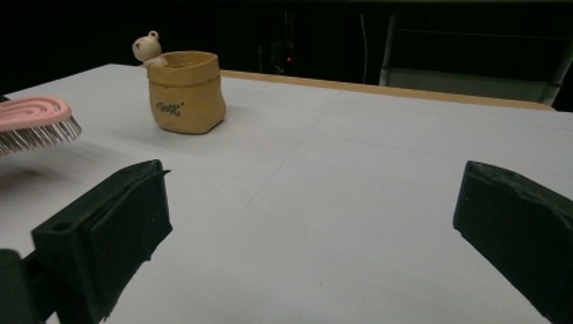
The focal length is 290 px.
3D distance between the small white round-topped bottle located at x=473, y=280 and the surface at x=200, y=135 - not in view
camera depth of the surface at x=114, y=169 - 27.8 cm
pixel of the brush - x=34, y=122
